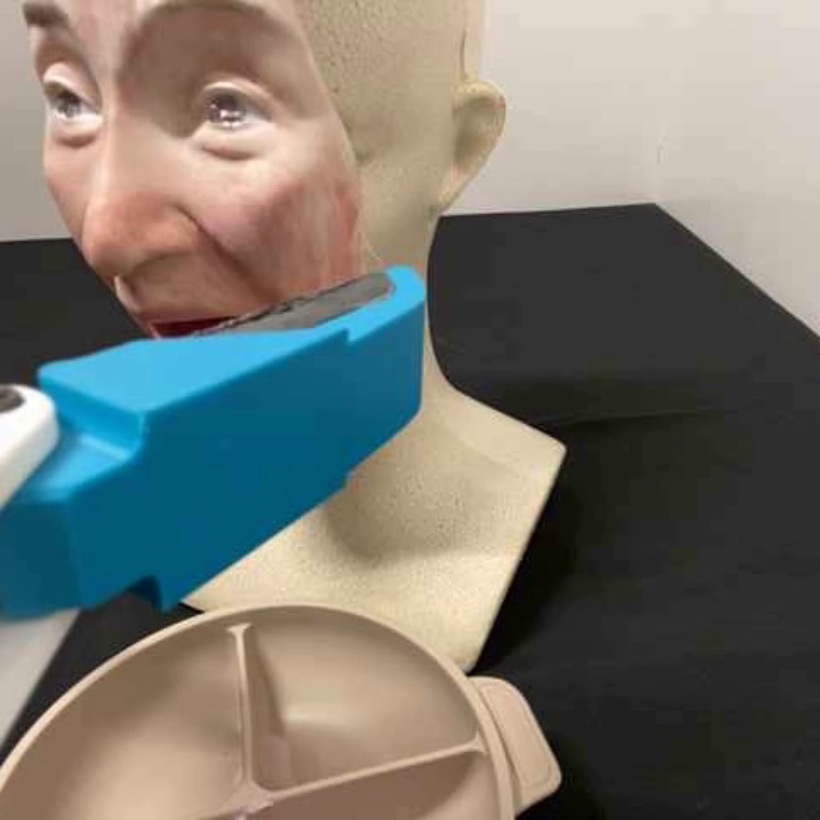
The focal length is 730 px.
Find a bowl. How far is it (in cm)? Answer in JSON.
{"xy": [270, 735], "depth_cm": 30.2}
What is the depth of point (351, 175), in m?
0.24
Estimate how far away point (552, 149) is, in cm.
91.5
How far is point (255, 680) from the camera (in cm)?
30.7
